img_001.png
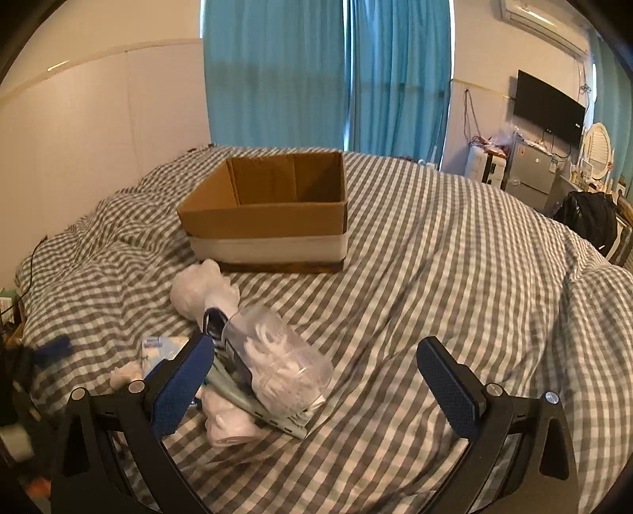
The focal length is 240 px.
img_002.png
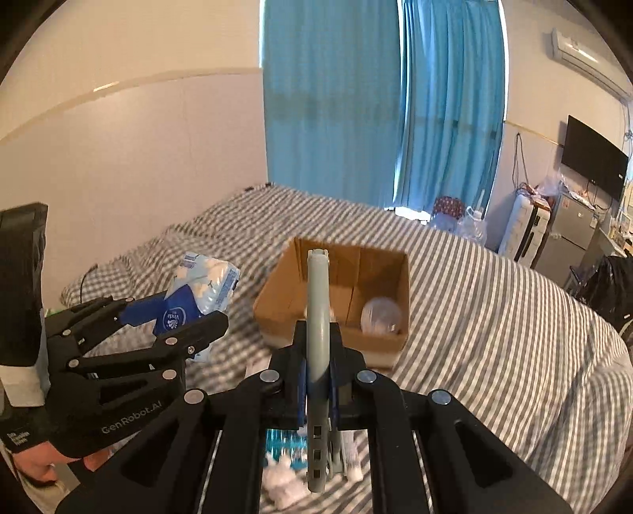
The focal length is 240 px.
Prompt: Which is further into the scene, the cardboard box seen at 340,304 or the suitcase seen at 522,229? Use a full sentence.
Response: Between the cardboard box seen at 340,304 and the suitcase seen at 522,229, the greater distance from the camera belongs to the suitcase.

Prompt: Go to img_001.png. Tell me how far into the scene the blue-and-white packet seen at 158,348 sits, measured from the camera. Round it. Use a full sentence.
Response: Measured from the camera, the blue-and-white packet seen at 158,348 is 7 inches away.

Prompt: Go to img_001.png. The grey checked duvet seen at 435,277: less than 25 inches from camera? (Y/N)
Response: Y

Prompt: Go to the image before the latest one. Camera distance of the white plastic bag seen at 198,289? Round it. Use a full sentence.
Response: The distance between the camera and the white plastic bag seen at 198,289 comes out to 10 inches.

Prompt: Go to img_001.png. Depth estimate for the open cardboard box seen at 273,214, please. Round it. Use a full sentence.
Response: Relative to the camera, the open cardboard box seen at 273,214 sits at a depth of 10 inches.

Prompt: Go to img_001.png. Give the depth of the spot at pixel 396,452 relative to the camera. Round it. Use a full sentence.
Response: In camera coordinates, the spot at pixel 396,452 has a depth of 6 inches.

